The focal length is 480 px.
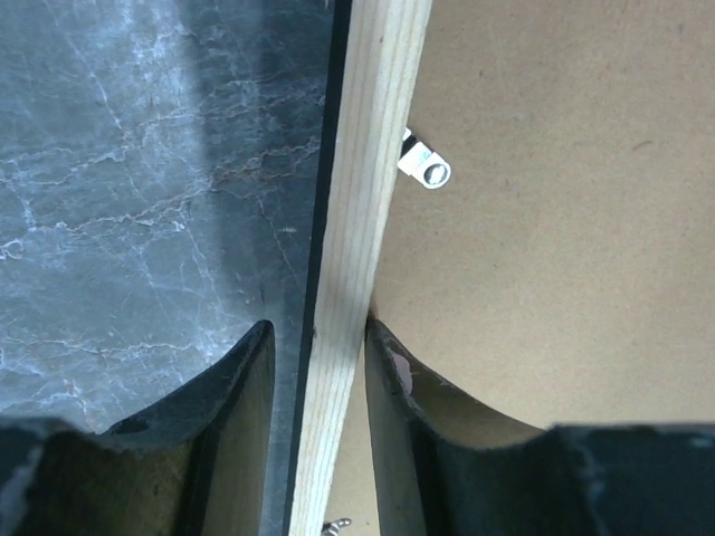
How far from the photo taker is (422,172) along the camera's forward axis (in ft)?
0.400

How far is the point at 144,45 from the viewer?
99mm

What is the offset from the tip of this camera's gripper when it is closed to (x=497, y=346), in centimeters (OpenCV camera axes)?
(5.9, 0.8, 1.8)

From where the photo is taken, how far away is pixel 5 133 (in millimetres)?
105

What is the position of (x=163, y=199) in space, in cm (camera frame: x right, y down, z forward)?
(-5.1, -1.8, 12.2)

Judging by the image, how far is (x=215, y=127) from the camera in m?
0.113

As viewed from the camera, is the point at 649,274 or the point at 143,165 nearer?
the point at 143,165

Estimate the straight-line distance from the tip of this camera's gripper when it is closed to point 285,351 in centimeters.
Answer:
2.4

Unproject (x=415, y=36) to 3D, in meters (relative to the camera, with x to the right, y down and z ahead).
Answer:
(0.011, -0.046, 0.096)

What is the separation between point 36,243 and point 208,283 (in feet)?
0.155

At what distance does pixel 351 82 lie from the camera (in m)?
0.100

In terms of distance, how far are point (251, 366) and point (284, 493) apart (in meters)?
0.145

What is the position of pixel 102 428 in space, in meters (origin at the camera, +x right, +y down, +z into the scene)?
(-0.098, 0.062, 0.179)

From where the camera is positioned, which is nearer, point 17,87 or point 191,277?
point 17,87

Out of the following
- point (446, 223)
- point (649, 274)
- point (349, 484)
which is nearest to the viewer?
point (446, 223)

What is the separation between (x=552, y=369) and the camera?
17.9 cm

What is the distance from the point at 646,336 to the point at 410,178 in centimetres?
11.2

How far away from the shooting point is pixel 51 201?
118 millimetres

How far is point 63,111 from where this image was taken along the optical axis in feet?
0.342

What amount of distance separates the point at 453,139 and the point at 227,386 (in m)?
0.077

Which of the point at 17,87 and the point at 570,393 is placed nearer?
the point at 17,87

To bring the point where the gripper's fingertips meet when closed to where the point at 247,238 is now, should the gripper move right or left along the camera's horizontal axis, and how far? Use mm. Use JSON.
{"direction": "left", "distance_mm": 19}

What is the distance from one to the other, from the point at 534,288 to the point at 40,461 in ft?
0.471

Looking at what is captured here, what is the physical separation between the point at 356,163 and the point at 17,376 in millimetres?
138

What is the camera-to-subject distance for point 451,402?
0.086m

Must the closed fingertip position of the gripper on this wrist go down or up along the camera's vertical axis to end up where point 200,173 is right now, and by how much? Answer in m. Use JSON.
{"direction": "up", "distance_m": 0.043}

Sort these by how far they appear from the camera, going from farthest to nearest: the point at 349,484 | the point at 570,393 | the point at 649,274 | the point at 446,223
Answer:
1. the point at 349,484
2. the point at 570,393
3. the point at 649,274
4. the point at 446,223
